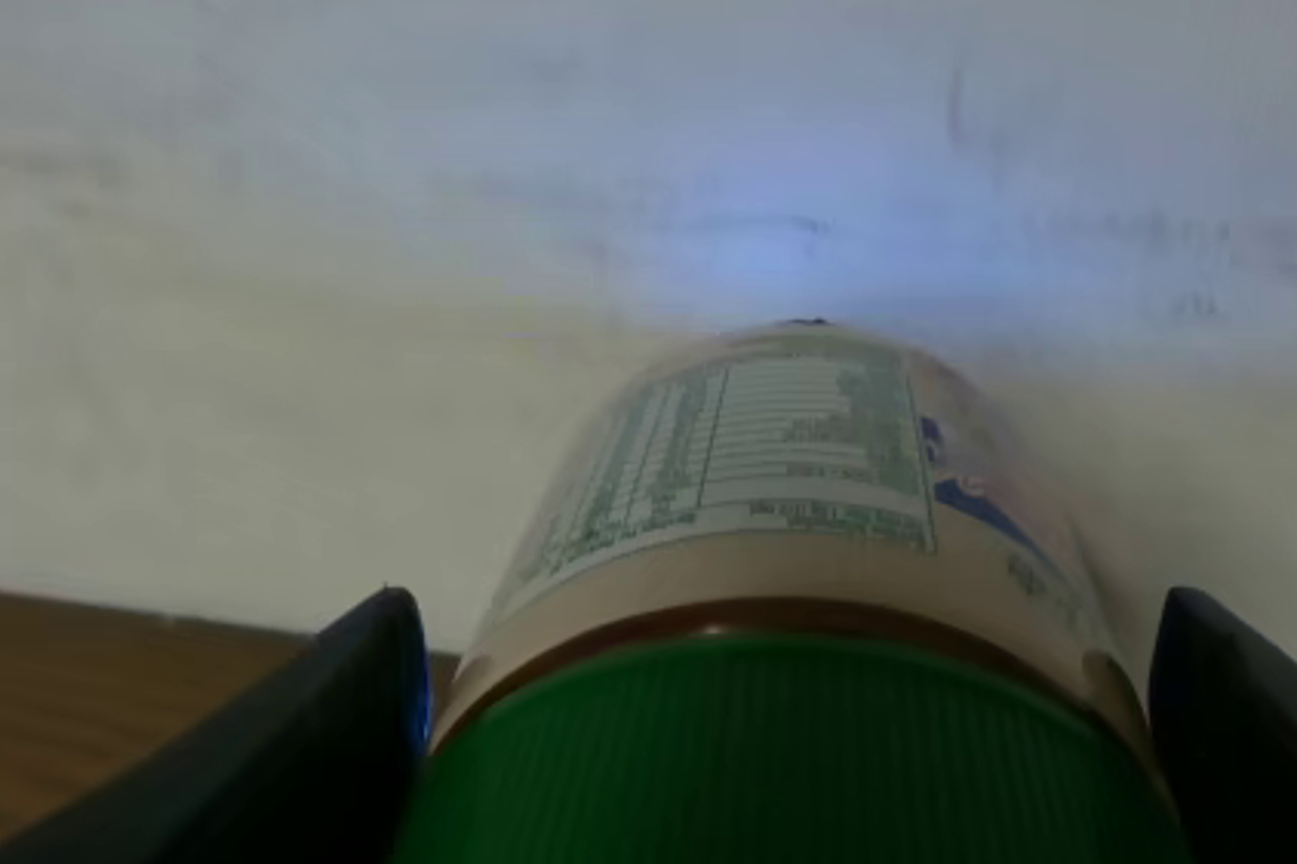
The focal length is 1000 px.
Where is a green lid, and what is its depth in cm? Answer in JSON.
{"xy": [748, 754], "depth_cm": 6.2}
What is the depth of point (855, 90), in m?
0.155
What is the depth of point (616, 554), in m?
0.084
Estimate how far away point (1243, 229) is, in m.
0.158
